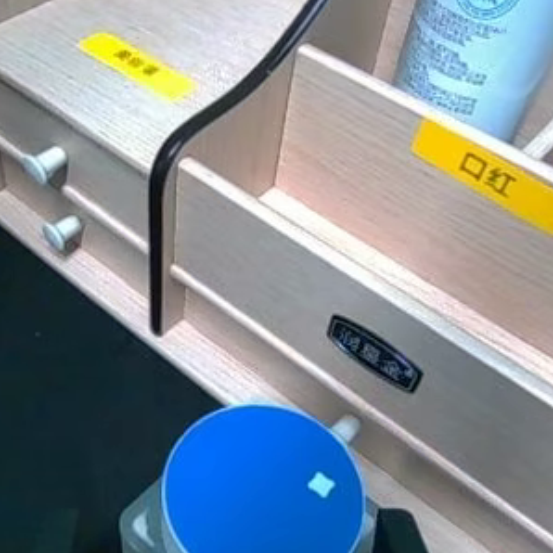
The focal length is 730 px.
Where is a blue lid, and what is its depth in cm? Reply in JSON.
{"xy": [262, 487], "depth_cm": 19.3}
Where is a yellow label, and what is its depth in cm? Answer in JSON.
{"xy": [464, 160], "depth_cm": 21.6}
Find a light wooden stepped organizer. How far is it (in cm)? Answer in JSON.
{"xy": [175, 114], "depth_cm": 24.9}
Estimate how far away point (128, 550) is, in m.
0.205
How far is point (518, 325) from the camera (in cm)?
23.5
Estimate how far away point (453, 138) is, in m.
0.214
